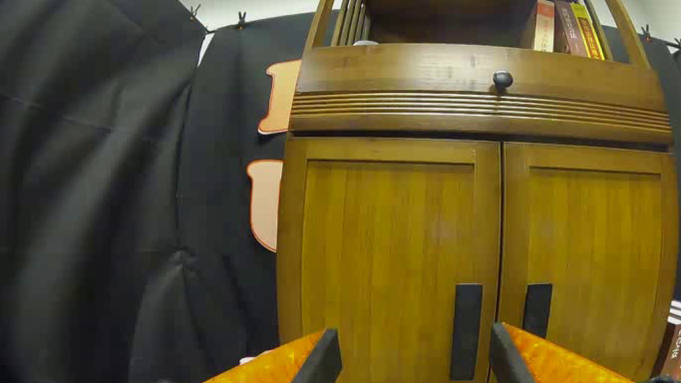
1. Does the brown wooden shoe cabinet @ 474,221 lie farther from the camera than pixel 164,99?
No.
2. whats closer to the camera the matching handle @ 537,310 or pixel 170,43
matching handle @ 537,310
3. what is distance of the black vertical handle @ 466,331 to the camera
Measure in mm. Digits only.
308
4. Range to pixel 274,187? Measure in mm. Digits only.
956
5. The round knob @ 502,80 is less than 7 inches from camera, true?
No.
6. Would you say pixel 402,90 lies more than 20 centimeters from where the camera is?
Yes.
